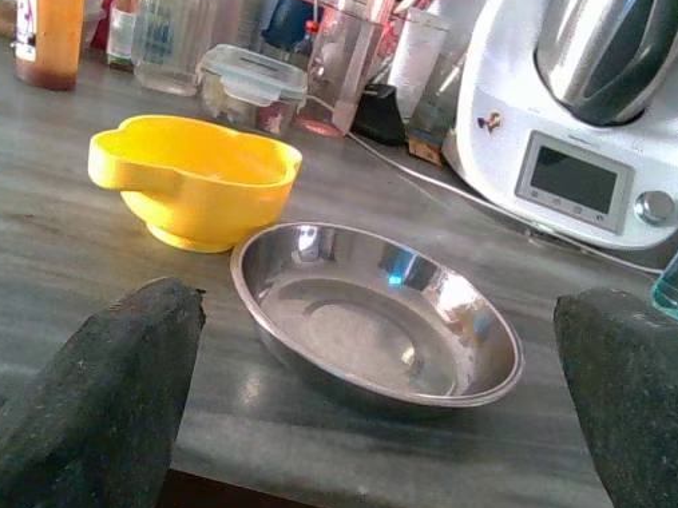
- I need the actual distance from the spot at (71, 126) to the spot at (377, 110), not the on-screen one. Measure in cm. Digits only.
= 41.2
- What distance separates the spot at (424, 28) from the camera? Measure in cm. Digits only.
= 74.4
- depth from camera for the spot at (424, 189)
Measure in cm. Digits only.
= 62.0
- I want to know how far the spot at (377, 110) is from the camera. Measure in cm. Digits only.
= 73.6
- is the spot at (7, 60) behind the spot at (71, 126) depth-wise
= Yes
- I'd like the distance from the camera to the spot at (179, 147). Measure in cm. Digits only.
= 35.6
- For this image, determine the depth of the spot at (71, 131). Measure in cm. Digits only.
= 42.6
